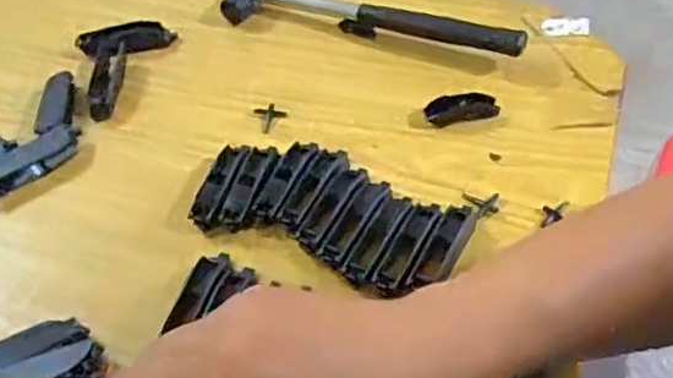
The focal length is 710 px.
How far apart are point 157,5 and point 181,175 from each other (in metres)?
0.21

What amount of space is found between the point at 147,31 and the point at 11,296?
248 mm

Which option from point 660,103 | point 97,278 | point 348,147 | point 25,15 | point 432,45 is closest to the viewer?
point 97,278

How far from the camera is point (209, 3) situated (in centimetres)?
61.9

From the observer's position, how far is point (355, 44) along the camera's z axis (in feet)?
1.83

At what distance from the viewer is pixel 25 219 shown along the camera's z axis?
461 millimetres

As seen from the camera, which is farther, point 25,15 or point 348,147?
point 25,15

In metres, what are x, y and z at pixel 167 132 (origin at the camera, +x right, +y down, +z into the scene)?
(-0.120, -0.040, 0.510)

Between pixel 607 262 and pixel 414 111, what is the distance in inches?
9.41

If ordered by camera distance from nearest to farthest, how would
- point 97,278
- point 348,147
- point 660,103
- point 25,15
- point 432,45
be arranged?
1. point 97,278
2. point 348,147
3. point 432,45
4. point 25,15
5. point 660,103

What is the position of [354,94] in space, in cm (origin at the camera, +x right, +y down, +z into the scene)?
(1.3, -6.9, 52.2)

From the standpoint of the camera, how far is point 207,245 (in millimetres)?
432

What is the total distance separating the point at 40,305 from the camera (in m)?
0.41

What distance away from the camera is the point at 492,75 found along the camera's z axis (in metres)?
0.52

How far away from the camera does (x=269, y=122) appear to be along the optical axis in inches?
19.90

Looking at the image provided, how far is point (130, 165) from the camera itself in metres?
0.49

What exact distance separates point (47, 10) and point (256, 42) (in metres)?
0.20

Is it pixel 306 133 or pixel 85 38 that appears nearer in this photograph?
pixel 306 133

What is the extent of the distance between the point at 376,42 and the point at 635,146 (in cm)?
109.5

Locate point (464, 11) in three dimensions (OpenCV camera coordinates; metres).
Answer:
(0.104, -0.144, 0.581)

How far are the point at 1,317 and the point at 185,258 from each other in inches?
4.25

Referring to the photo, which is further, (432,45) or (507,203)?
(432,45)

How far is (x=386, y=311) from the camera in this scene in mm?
258
